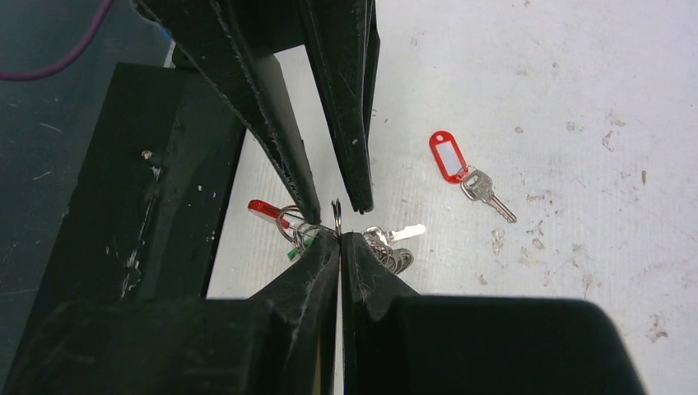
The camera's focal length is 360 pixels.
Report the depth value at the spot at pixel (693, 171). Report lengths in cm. 30.0 cm
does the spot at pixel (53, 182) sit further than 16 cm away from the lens yes
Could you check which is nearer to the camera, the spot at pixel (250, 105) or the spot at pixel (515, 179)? the spot at pixel (250, 105)
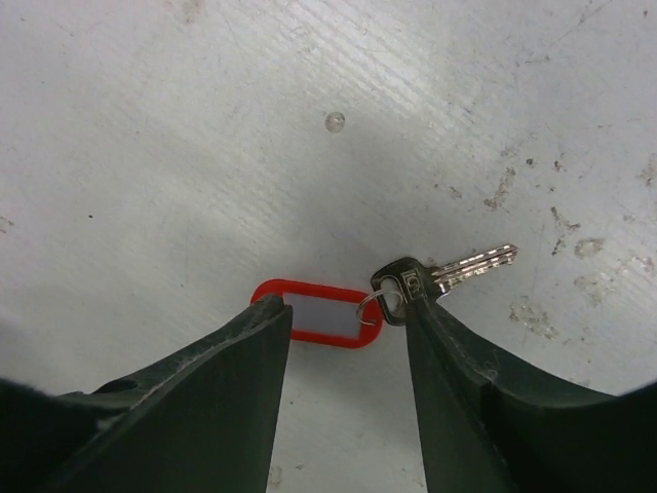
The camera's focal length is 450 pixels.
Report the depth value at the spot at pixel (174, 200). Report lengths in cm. 16.1 cm
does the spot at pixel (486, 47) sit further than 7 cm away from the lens yes
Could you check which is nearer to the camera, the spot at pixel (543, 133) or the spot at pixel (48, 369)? the spot at pixel (543, 133)
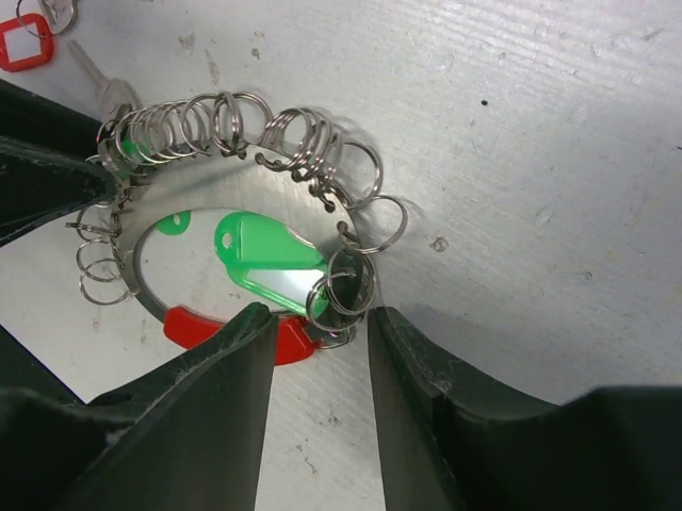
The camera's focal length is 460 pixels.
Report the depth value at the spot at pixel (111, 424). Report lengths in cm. 4.3 cm
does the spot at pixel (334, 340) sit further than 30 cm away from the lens no
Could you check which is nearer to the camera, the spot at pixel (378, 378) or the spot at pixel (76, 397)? the spot at pixel (378, 378)
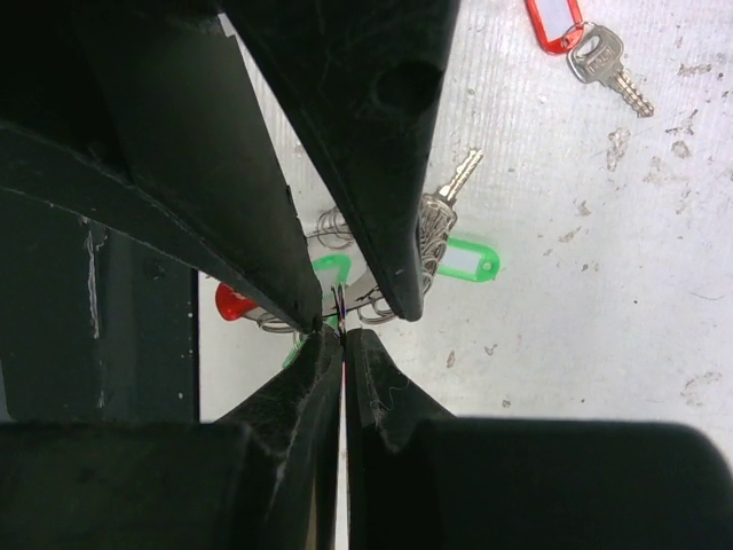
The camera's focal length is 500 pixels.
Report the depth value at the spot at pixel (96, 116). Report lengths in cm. 6.0 cm
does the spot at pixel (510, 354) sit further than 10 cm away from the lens yes
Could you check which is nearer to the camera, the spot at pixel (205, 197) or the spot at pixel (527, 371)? the spot at pixel (205, 197)
